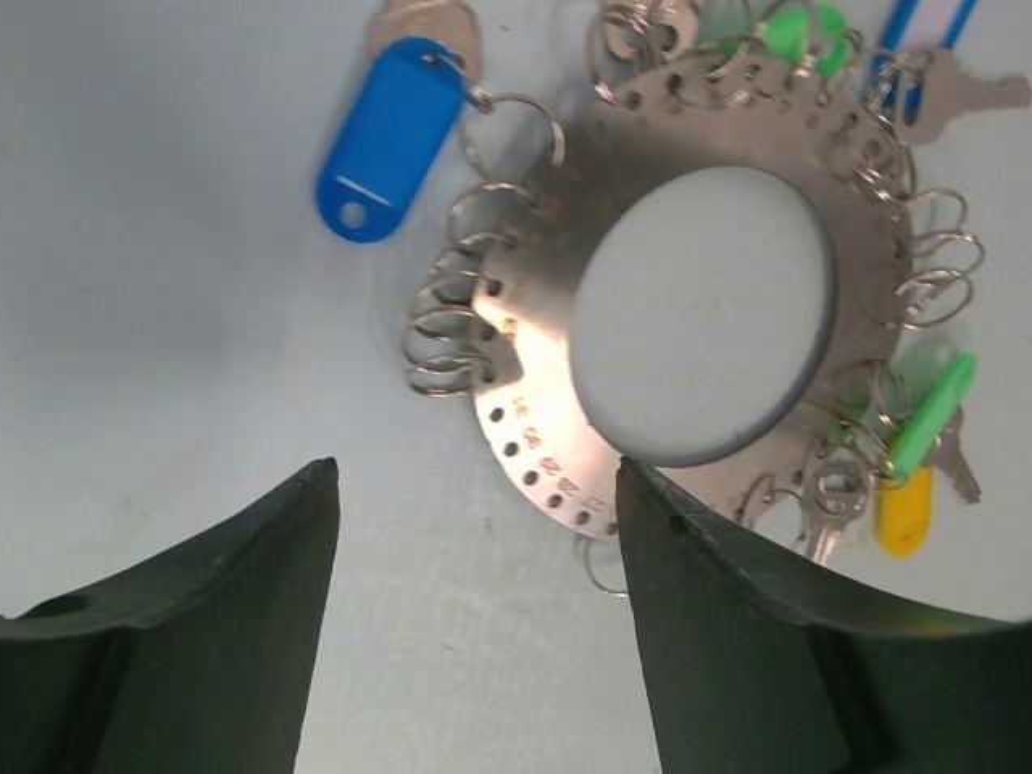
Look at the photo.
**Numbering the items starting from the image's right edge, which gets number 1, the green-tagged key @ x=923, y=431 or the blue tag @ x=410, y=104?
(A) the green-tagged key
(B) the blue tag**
A

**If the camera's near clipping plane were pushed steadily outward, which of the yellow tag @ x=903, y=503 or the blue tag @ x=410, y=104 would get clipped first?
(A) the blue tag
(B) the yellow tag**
A

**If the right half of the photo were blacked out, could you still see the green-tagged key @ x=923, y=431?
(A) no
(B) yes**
A

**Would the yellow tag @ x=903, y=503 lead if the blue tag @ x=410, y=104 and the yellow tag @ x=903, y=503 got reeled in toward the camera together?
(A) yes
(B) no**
B

